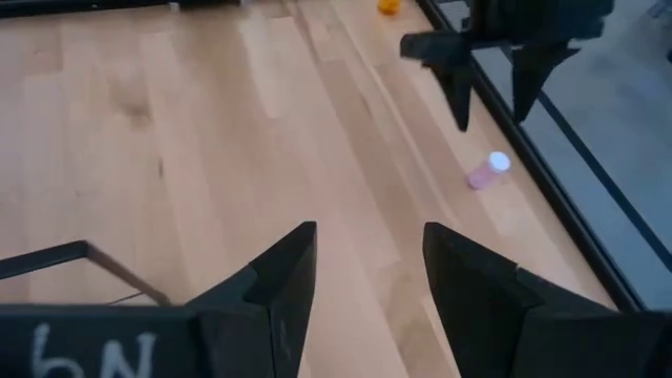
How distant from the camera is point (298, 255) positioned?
3.39 inches

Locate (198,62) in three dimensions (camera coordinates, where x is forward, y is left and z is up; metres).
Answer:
(0.489, 0.198, 0.181)

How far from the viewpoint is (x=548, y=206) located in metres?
0.479

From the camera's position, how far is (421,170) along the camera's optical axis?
47.1 centimetres

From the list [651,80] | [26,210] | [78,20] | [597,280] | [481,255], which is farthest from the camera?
[651,80]

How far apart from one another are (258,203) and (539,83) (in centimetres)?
32.8

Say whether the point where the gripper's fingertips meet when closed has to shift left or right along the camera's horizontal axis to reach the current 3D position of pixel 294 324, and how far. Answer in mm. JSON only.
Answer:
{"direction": "left", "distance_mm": 21}

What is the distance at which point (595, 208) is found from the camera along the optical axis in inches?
60.52

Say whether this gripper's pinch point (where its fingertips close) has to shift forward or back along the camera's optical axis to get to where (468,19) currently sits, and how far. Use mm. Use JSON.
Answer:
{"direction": "forward", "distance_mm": 207}

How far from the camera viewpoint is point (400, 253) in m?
0.413

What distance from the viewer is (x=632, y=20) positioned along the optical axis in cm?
226.4

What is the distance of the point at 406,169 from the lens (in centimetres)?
46.8

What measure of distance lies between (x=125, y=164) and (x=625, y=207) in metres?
1.971

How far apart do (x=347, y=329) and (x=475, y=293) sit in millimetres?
316

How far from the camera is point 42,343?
0.035 meters

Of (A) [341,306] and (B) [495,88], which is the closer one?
(A) [341,306]

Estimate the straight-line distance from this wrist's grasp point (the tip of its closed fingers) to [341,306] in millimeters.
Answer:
288

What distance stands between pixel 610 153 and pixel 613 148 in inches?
1.82

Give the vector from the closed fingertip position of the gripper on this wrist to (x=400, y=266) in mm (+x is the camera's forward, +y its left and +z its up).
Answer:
(297, -65, -74)

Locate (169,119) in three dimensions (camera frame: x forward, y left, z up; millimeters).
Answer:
(441, 217, 89)

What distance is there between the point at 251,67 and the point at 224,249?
0.273m

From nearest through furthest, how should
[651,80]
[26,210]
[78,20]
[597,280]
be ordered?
[26,210] < [597,280] < [78,20] < [651,80]

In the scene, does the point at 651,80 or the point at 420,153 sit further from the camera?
the point at 651,80

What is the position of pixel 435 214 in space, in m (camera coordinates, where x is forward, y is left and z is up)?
(0.445, -0.128, -0.035)

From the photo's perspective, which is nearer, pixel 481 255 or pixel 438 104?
pixel 481 255

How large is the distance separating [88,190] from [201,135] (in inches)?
5.47

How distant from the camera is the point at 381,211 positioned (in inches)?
17.06
